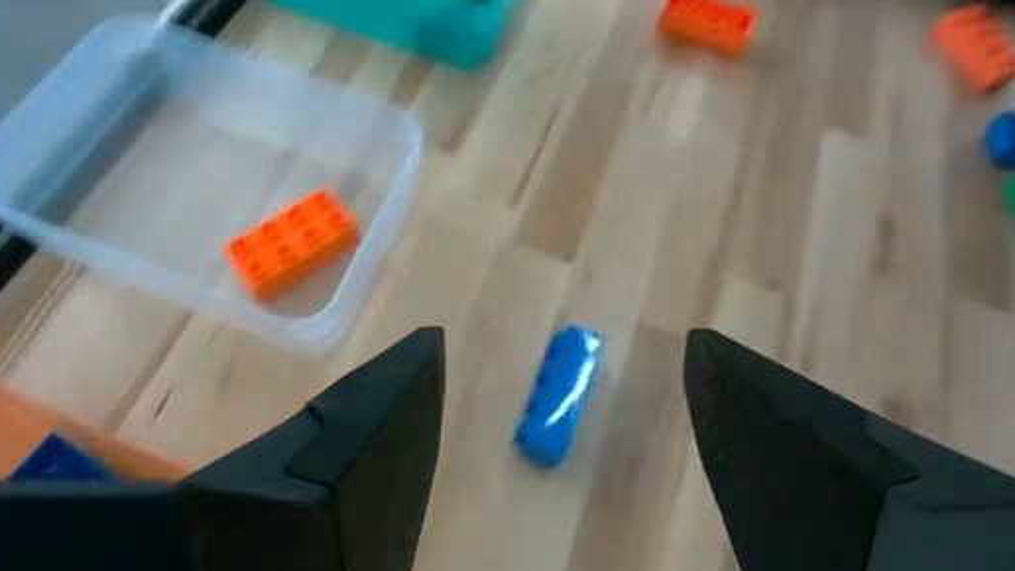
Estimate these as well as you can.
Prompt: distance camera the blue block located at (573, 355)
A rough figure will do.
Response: 31 cm

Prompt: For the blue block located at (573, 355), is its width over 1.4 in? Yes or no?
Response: no

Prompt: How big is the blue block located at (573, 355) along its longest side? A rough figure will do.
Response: 7 cm

